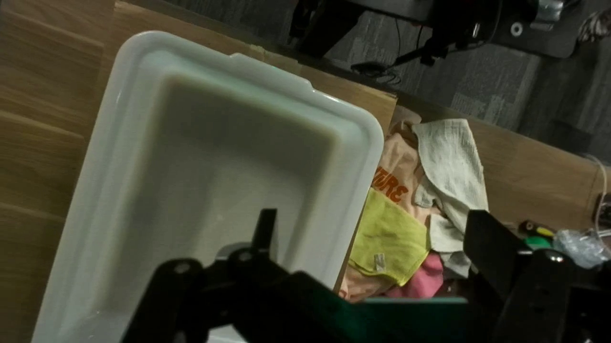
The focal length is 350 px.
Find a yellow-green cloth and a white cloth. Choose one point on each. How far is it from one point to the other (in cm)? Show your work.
Yellow-green cloth: at (391, 238), depth ≈ 73.2 cm
White cloth: at (452, 187), depth ≈ 76.3 cm
Gap in the image plane ≈ 17.6 cm
Depth gap = 76.3 − 73.2 = 3.1 cm
Total distance = √(gap in the image plane² + depth gap²) = √(17.6² + 3.1²) = 17.9 cm
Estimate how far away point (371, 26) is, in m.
1.500
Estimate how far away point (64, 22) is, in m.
0.615
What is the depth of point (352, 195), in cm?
37.4
